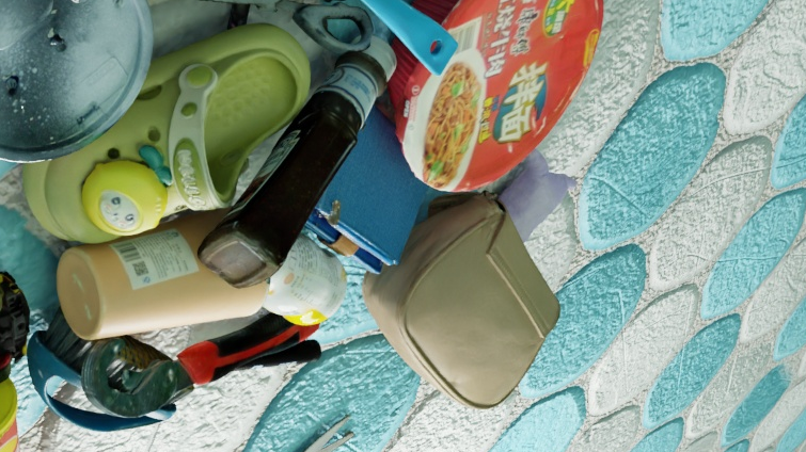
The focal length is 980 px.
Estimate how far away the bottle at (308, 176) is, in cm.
62.8
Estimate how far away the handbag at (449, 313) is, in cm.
86.7
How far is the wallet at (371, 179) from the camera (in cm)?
73.6
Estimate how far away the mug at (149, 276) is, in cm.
63.6
